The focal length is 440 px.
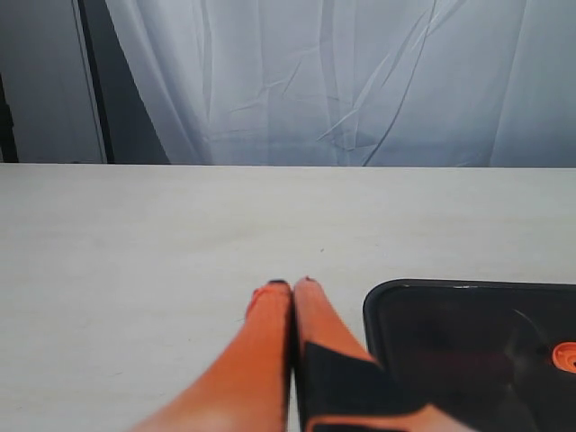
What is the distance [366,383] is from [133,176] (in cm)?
61.4

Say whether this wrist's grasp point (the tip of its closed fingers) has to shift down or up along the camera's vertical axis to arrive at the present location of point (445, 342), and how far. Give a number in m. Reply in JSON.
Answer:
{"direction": "down", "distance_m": 0.082}

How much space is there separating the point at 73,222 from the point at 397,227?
1.270 ft

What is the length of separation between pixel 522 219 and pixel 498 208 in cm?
3.2

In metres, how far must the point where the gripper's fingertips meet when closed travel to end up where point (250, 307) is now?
0.294

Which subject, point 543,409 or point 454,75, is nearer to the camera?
point 543,409

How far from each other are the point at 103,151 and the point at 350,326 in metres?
0.896

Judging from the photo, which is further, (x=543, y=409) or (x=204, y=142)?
(x=204, y=142)

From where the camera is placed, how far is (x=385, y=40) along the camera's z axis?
701 millimetres

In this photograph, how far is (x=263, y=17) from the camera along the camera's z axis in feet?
2.226

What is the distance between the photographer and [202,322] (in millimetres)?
389

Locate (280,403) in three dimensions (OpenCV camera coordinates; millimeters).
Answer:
(-1, 30, 65)

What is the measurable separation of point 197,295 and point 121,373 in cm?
9.7

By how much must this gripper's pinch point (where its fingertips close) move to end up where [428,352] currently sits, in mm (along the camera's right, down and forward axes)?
(108, 89, 225)

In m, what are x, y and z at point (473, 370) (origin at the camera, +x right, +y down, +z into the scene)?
(0.141, 0.131, 0.337)

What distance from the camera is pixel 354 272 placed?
45.6 centimetres

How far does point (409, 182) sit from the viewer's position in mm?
649

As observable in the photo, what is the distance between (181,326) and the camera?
0.385 m

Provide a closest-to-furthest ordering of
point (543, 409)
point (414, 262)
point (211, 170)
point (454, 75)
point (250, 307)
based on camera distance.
1. point (543, 409)
2. point (250, 307)
3. point (414, 262)
4. point (211, 170)
5. point (454, 75)

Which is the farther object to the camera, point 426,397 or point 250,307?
point 250,307

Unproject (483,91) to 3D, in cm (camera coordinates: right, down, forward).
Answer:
(32.4, -17.2, 73.5)

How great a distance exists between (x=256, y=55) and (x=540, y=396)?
0.579 metres

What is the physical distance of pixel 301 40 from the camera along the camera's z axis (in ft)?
2.286

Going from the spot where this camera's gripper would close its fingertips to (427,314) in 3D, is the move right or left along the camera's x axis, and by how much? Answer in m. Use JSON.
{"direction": "right", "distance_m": 0.106}

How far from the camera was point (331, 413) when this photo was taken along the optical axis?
0.203ft

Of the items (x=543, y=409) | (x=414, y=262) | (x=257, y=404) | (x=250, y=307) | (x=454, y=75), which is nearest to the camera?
(x=257, y=404)

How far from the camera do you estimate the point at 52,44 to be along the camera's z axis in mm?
964
